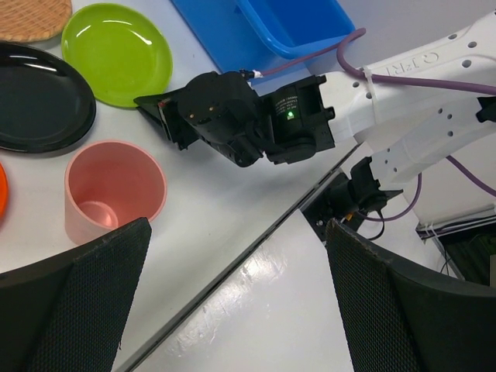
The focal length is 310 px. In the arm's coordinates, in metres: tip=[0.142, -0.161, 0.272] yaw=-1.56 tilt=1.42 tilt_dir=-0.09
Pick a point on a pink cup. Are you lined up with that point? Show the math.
Pink cup: at (116, 184)
Spot straight below the gripper: (109, 297)
Gap right in the picture ≈ -0.029 m, after correcting for the viewing angle (in raw pixels, the point is right of the landing spot)
Gap up in the picture ≈ 0.108 m
Picture right, in the arm's axes = (cos(yaw), sin(yaw)) = (cos(-1.56), sin(-1.56)) = (0.011, -1.000)
Picture up, in the arm's axes = (-sin(yaw), cos(yaw)) = (1.000, 0.011)
Move = gap right × picture right + gap up × picture up = -0.029 × (0.011, -1.000) + 0.108 × (1.000, 0.011) = (0.108, 0.030) m
Target = tip + move = (0.142, -0.161) + (0.108, 0.030) = (0.250, -0.131) m
Length of the move = √(0.108² + 0.030²) = 0.112 m
Lined up (within 0.02 m)? 0.112 ≥ 0.02, so no
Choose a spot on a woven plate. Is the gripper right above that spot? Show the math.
Woven plate: at (26, 19)
Spot straight below the gripper: (109, 297)
Gap right in the picture ≈ -0.178 m
Gap up in the picture ≈ 0.326 m
Picture right, in the arm's axes = (cos(yaw), sin(yaw)) = (cos(-1.56), sin(-1.56)) = (0.011, -1.000)
Picture up, in the arm's axes = (-sin(yaw), cos(yaw)) = (1.000, 0.011)
Move = gap right × picture right + gap up × picture up = -0.178 × (0.011, -1.000) + 0.326 × (1.000, 0.011) = (0.324, 0.182) m
Target = tip + move = (0.142, -0.161) + (0.324, 0.182) = (0.466, 0.021) m
Length of the move = √(0.324² + 0.182²) = 0.372 m
Lined up (within 0.02 m)? 0.372 ≥ 0.02, so no
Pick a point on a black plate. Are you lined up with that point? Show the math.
Black plate: at (47, 100)
Spot straight below the gripper: (109, 297)
Gap right in the picture ≈ -0.125 m
Gap up in the picture ≈ 0.221 m
Picture right, in the arm's axes = (cos(yaw), sin(yaw)) = (cos(-1.56), sin(-1.56)) = (0.011, -1.000)
Picture up, in the arm's axes = (-sin(yaw), cos(yaw)) = (1.000, 0.011)
Move = gap right × picture right + gap up × picture up = -0.125 × (0.011, -1.000) + 0.221 × (1.000, 0.011) = (0.220, 0.127) m
Target = tip + move = (0.142, -0.161) + (0.220, 0.127) = (0.362, -0.034) m
Length of the move = √(0.220² + 0.127²) = 0.254 m
Lined up (within 0.02 m)? 0.254 ≥ 0.02, so no
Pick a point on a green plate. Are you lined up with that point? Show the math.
Green plate: at (116, 48)
Spot straight below the gripper: (109, 297)
Gap right in the picture ≈ -0.071 m, after correcting for the viewing angle (in raw pixels, the point is right of the landing spot)
Gap up in the picture ≈ 0.355 m
Picture right, in the arm's axes = (cos(yaw), sin(yaw)) = (cos(-1.56), sin(-1.56)) = (0.011, -1.000)
Picture up, in the arm's axes = (-sin(yaw), cos(yaw)) = (1.000, 0.011)
Move = gap right × picture right + gap up × picture up = -0.071 × (0.011, -1.000) + 0.355 × (1.000, 0.011) = (0.354, 0.075) m
Target = tip + move = (0.142, -0.161) + (0.354, 0.075) = (0.496, -0.086) m
Length of the move = √(0.354² + 0.075²) = 0.362 m
Lined up (within 0.02 m)? 0.362 ≥ 0.02, so no
